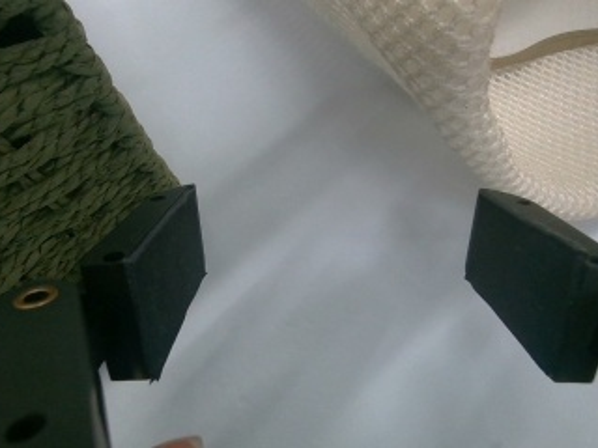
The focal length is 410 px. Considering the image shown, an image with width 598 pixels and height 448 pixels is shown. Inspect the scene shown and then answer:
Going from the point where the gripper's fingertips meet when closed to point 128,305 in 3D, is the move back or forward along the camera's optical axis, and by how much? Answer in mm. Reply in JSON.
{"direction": "back", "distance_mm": 38}

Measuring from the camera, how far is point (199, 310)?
0.427 feet

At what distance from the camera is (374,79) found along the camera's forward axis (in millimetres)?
173

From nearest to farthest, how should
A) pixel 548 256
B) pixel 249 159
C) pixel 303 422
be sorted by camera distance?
pixel 548 256 → pixel 303 422 → pixel 249 159

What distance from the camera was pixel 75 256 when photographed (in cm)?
12.3

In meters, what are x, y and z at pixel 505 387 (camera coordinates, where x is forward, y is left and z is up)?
(0.116, -0.060, -0.048)

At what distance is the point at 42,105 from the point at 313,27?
0.448 feet

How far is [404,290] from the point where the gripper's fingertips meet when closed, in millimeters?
44

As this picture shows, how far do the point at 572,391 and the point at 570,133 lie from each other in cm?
9.3

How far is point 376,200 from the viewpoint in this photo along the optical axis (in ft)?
0.474

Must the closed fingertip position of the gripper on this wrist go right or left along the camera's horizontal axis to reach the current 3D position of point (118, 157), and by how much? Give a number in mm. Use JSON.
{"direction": "left", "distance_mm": 56}

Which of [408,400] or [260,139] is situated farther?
[260,139]

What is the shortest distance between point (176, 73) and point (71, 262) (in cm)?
9.9

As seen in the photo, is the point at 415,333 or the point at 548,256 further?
the point at 415,333

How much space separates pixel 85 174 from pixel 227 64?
9.7 centimetres

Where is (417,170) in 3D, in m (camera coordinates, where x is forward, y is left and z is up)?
(0.150, -0.044, 0.020)

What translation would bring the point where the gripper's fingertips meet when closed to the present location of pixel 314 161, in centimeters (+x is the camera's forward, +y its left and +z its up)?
(4.6, 0.1, 1.9)

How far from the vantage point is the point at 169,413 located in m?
0.117

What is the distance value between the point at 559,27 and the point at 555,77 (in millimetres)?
32

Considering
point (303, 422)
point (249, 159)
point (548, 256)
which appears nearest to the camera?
point (548, 256)

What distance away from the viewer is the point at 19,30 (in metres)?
0.077

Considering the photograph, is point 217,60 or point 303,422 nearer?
point 303,422

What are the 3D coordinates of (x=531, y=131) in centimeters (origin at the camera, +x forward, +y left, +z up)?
(15.1, -8.8, 3.5)

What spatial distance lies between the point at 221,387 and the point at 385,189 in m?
0.086

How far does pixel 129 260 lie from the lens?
0.224ft

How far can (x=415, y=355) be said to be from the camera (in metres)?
0.121

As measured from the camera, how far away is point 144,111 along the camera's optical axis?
0.171 metres
